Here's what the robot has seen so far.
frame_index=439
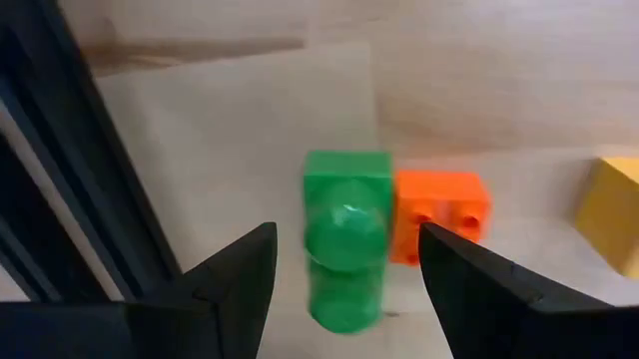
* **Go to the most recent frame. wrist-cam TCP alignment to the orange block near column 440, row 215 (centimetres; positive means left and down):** (-3, -1)
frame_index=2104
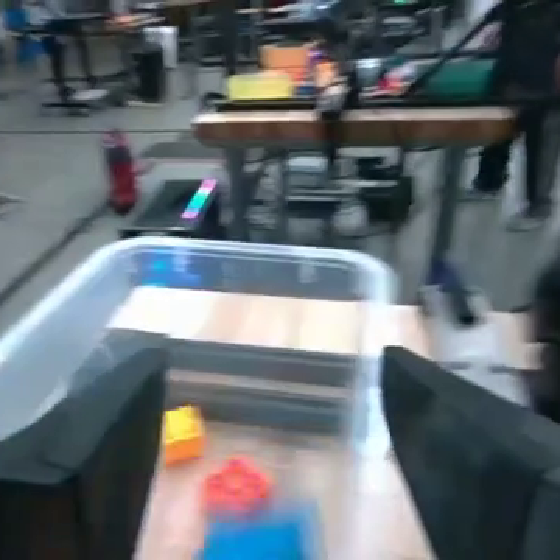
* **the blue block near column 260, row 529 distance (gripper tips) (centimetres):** 24
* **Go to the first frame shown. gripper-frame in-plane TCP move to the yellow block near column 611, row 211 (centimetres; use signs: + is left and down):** (-9, -1)
